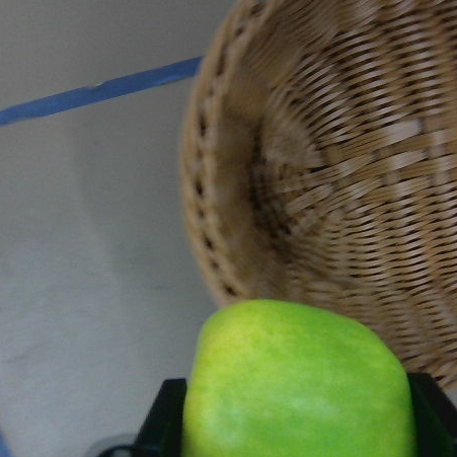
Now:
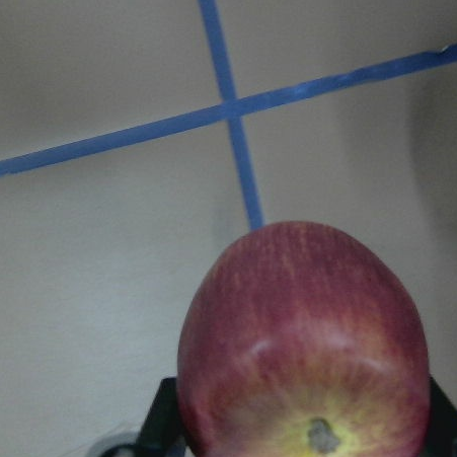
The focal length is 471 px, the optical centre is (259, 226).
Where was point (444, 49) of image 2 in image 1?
[100, 84]
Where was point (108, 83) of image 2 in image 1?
out of view
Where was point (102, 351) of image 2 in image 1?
out of view
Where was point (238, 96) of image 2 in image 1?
out of view
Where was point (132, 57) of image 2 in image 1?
out of view
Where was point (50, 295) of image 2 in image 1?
out of view
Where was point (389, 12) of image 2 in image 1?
[37, 48]
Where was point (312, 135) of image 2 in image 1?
out of view
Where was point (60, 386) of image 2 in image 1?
out of view
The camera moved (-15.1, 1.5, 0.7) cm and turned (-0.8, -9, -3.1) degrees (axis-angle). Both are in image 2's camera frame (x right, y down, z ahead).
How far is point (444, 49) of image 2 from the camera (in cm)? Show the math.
Match in image 1: (100, 84)
Lens distortion: small
With the camera's turn undone = (100, 84) rotated by (0.8, 9, 3.1) degrees = (186, 76)
Shift in x = 186 − 444 = -258 px
Pixels from centre = 186 − 259 = -73 px
Depth = (focal length × move right − pixels from centre × move ahead) / shift = (471 × (-15.1) − (-73) × 0.7) / (-258) = (-7112.1 − (-51.1)) / (-258) = -7061 / (-258) = 27.4 cm
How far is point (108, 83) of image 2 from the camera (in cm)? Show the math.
Match in image 1: out of view, so can't triangulate
Estimated depth ≈ 28.8 cm
